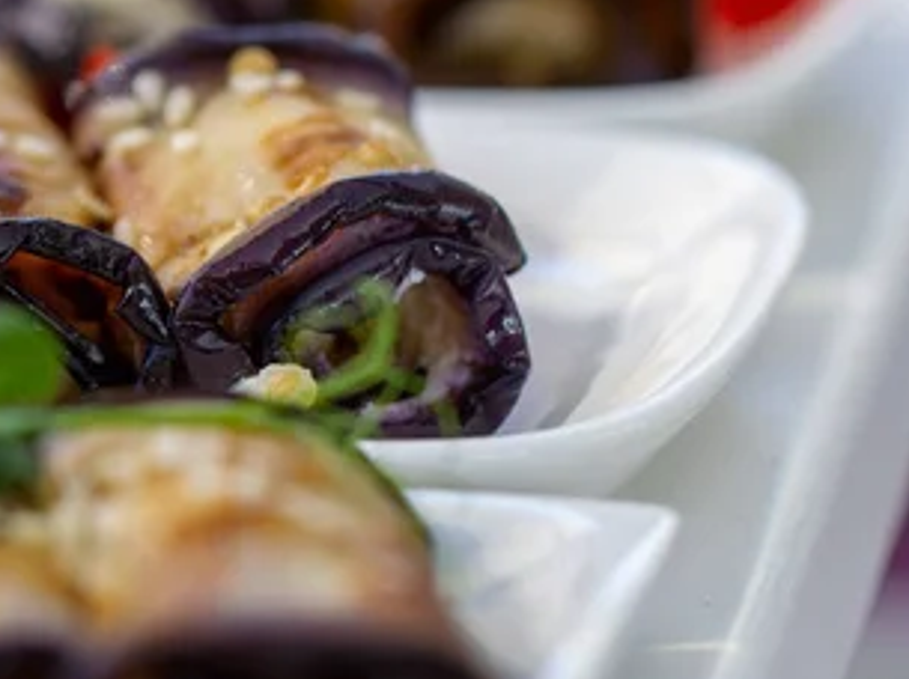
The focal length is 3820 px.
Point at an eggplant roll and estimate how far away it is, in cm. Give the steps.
Location: (308, 215)
Opposite edges: (111, 67), (517, 388)
Apparent size = √((517 - 111)² + (388 - 67)²) = 518 px
Physical size ≈ 5.5 cm
Distance from the camera = focal length × physical size / apparent size = 3820 × 5.5 / 518 = 40.6 cm
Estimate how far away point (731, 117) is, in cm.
54.2
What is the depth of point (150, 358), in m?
0.41
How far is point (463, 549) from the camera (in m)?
0.37
